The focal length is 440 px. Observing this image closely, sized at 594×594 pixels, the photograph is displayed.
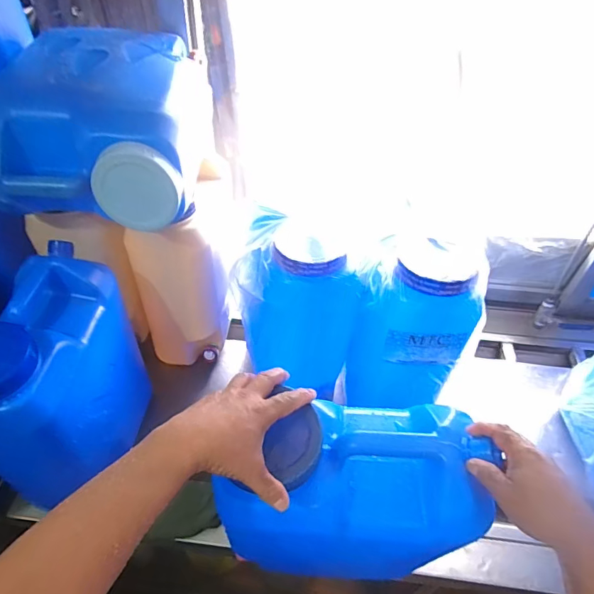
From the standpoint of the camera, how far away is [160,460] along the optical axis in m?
0.348

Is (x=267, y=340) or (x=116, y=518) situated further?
(x=267, y=340)

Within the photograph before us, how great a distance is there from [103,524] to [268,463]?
0.179 m

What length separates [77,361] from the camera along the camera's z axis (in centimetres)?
63.1

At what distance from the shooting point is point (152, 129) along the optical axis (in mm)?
659

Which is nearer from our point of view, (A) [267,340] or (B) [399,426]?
(B) [399,426]

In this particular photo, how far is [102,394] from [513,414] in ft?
3.349

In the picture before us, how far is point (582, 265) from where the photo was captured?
1212 millimetres

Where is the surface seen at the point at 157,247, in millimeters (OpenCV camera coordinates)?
(-261, -84, 811)

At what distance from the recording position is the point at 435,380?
2.635 feet

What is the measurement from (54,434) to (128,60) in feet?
1.958

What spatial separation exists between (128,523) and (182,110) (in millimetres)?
637

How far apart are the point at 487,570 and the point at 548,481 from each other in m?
0.519

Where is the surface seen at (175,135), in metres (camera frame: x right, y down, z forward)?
(-0.185, -0.230, 0.678)

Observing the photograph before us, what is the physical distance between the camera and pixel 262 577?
4.259 ft

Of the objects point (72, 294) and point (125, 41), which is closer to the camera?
point (72, 294)

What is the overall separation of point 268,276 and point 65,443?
406mm

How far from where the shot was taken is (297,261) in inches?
27.58

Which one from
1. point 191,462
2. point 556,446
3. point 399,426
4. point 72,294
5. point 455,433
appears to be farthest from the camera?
point 556,446

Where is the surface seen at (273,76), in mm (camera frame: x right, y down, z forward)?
(-98, -748, 1660)

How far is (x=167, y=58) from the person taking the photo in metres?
0.807

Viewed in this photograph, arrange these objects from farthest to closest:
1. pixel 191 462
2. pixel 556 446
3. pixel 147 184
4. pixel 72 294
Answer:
pixel 556 446 > pixel 72 294 > pixel 147 184 > pixel 191 462

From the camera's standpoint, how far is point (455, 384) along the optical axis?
1268 mm
